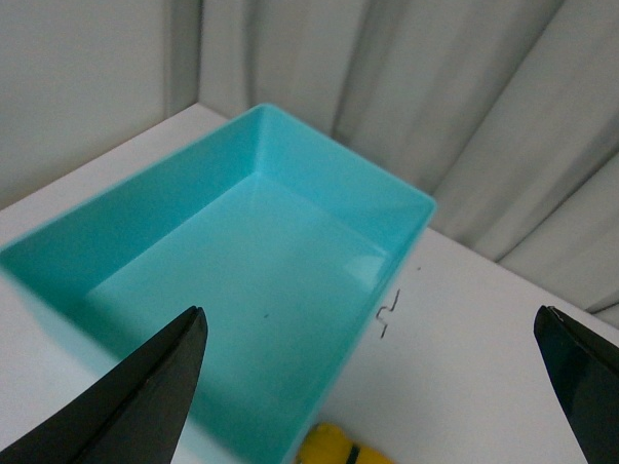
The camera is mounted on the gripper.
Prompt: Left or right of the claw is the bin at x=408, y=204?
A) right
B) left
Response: A

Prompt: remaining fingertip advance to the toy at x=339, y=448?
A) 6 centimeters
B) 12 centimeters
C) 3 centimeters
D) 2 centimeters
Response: B

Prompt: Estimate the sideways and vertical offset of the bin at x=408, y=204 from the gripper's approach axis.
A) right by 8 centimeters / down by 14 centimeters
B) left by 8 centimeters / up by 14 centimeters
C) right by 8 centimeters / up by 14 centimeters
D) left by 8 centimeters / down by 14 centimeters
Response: A

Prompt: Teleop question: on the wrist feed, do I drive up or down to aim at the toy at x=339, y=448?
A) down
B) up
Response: A

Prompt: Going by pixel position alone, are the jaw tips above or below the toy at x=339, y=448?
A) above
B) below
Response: A

